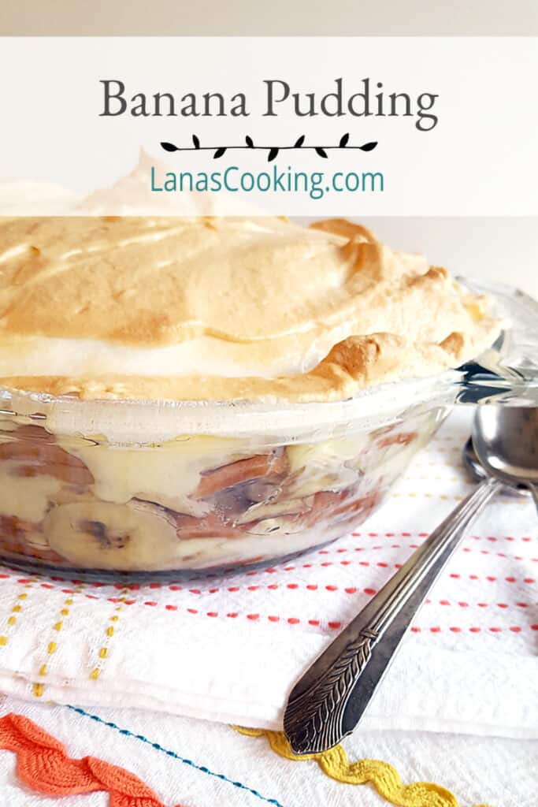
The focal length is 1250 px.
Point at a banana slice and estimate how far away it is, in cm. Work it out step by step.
Pixel: (111, 536)
Opposite edges: (43, 528), (179, 542)
Span in the image = sqrt((179 - 43)^2 + (542 - 528)^2) = 137 px
True span: about 3.2 cm
Distance = focal length * true span / span in the image = 1250 * 3.2 / 137 = 29.2 cm
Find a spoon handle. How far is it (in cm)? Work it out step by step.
Pixel: (371, 639)
Opposite edges: (294, 750), (490, 477)
Span in the image = sqrt((490 - 294)^2 + (750 - 477)^2) = 336 px
True span: about 7.5 cm
Distance = focal length * true span / span in the image = 1250 * 7.5 / 336 = 27.9 cm
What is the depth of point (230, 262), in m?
0.321
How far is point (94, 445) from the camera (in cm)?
28.0
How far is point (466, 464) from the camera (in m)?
0.387
